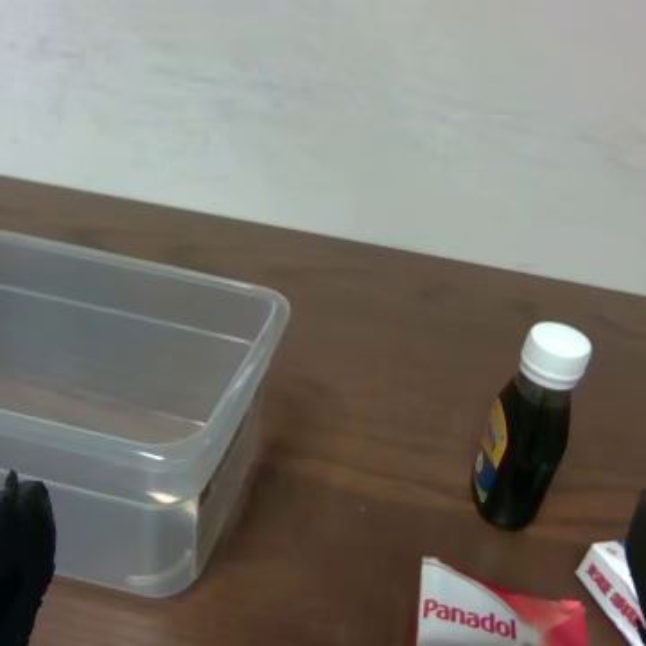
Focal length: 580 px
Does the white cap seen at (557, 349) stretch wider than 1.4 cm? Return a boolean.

true

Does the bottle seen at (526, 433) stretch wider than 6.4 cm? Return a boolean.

false

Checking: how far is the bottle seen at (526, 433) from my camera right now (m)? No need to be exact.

It's roughly 0.29 m from the lens.

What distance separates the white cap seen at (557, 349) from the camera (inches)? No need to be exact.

11 in.

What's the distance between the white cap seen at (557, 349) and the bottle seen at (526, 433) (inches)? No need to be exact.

Roughly 2 in in a straight line.

